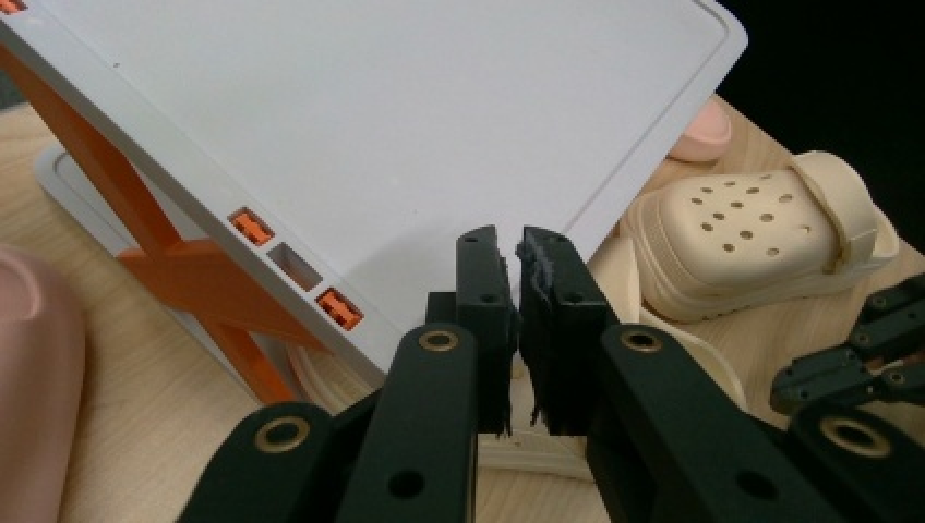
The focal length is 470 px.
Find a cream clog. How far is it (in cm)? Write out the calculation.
Pixel: (749, 240)
Edge pixels: (639, 260), (878, 210)
Span in the image = sqrt((878 - 639)^2 + (260 - 210)^2) = 244 px
Real span ≈ 15.4 cm
Depth = focal length * real span / span in the image = 470 * 15.4 / 244 = 29.7 cm
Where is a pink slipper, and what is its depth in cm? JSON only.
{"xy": [40, 308], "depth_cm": 20.0}
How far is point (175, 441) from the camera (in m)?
0.22
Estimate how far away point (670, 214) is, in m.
0.32
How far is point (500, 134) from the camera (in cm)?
14.3
